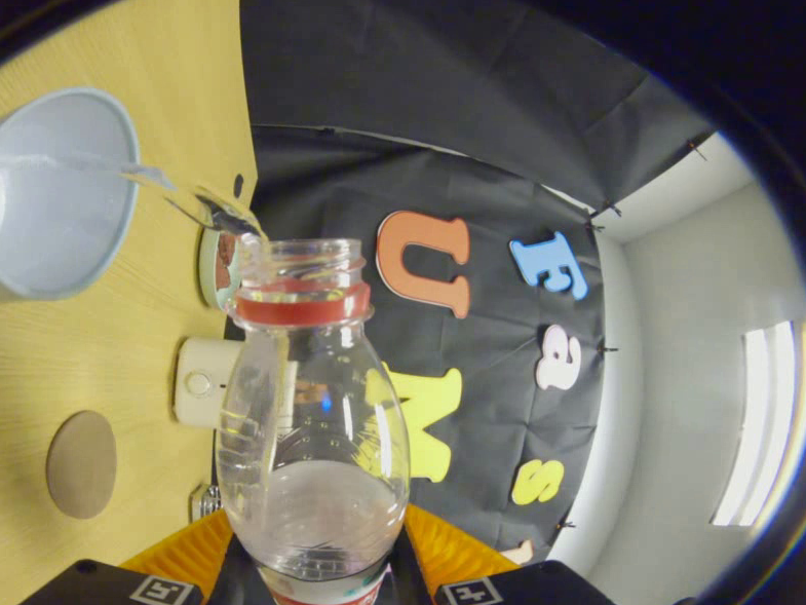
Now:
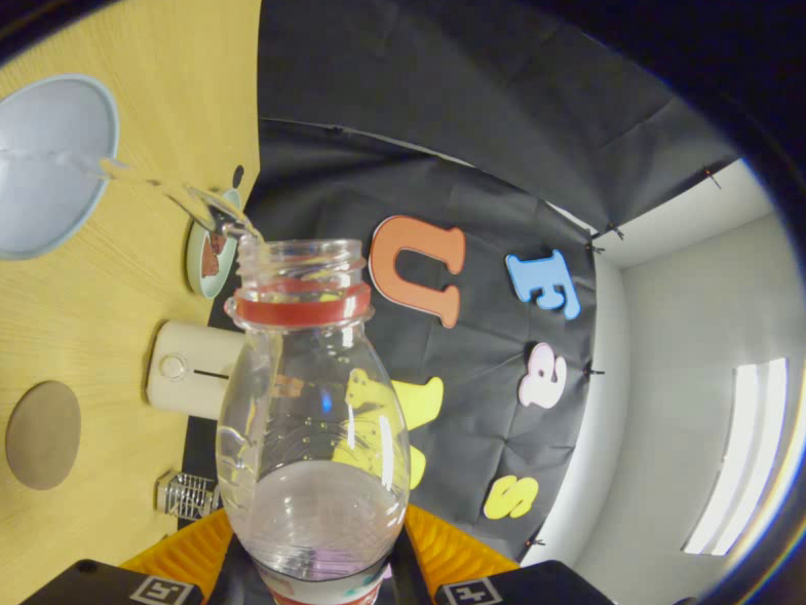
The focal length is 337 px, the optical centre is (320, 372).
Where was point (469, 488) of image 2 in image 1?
[496, 475]
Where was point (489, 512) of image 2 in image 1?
[517, 498]
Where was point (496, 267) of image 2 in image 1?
[501, 254]
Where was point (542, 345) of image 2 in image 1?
[554, 327]
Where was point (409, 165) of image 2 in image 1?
[404, 160]
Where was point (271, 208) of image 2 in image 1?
[274, 215]
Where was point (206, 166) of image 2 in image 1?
[207, 177]
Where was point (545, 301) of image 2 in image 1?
[553, 283]
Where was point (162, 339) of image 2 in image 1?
[185, 357]
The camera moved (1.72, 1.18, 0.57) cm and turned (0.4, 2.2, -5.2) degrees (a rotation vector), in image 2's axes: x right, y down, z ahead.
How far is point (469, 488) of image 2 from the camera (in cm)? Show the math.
Match in image 1: (496, 475)
Lens distortion: too large to triangulate
Depth ≈ 94.5 cm
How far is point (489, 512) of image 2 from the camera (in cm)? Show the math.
Match in image 1: (517, 498)
Lens distortion: too large to triangulate
Depth ≈ 97.8 cm
